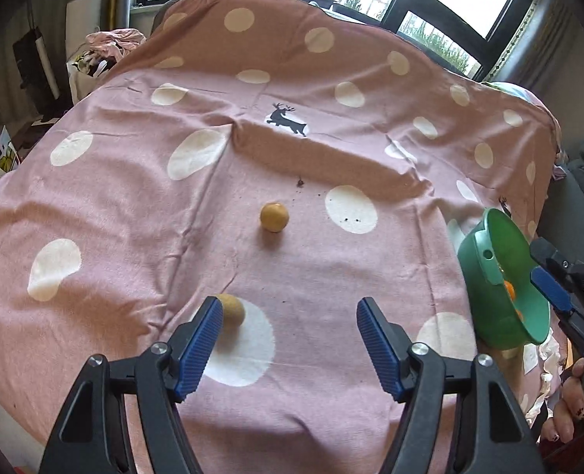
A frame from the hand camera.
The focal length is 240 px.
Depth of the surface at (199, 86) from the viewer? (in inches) Around 13.6 in.
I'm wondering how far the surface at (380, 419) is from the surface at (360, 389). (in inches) Around 1.6 in.
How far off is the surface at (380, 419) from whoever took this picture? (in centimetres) Around 11.9 cm.
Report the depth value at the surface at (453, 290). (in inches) Around 8.4 in.
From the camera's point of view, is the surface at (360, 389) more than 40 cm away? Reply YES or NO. NO.
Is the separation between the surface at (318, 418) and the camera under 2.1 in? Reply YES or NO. NO.
